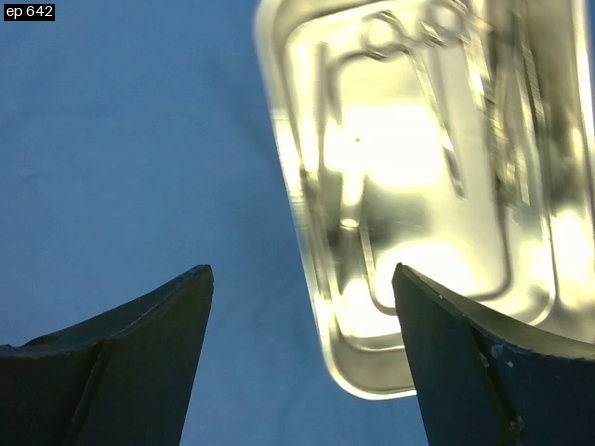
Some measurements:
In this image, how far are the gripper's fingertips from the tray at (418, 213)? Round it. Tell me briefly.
Close to 5 in.
